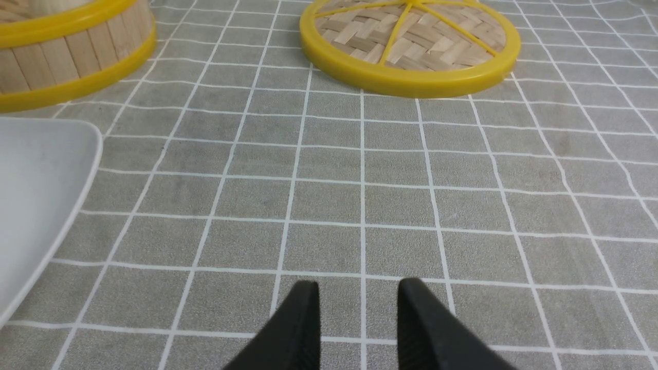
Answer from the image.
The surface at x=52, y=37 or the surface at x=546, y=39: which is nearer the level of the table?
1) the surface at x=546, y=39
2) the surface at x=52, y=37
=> 1) the surface at x=546, y=39
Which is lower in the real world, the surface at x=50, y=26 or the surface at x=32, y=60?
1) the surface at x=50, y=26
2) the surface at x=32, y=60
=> 2) the surface at x=32, y=60
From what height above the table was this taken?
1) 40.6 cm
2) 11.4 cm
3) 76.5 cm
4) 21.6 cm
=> 4) 21.6 cm
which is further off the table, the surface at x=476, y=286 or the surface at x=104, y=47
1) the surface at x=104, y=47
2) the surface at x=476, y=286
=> 1) the surface at x=104, y=47
